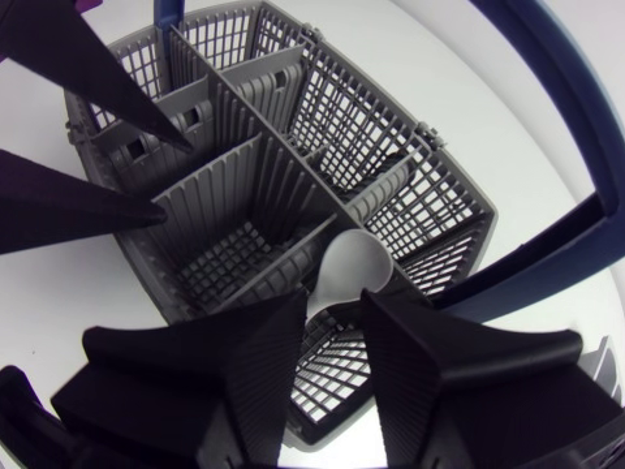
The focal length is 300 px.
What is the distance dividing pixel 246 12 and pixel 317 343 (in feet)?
0.850

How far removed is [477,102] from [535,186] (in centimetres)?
16.6

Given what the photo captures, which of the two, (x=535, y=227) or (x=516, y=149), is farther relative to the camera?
(x=516, y=149)

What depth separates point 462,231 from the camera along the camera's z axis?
0.161 metres

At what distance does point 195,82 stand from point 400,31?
436 mm

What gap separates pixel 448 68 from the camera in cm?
40.6

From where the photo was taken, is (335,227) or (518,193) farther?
(518,193)

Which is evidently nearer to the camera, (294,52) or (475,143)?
(294,52)

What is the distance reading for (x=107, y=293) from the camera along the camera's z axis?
0.589 feet

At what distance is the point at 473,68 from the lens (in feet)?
1.468

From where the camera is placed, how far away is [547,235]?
5.9 centimetres

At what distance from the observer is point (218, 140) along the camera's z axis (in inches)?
6.99

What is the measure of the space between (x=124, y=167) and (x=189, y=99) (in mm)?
54

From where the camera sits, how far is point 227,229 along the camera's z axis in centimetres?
20.2

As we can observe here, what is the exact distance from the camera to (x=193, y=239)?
0.585 ft

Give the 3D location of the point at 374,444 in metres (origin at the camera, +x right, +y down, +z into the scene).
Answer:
(0.044, 0.167, 0.187)

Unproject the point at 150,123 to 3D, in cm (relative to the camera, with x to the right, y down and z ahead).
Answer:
(-4.7, -3.1, 7.1)

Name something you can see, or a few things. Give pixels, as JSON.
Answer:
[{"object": "grey cutlery basket", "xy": [258, 170]}, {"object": "white spoon", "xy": [352, 266]}]
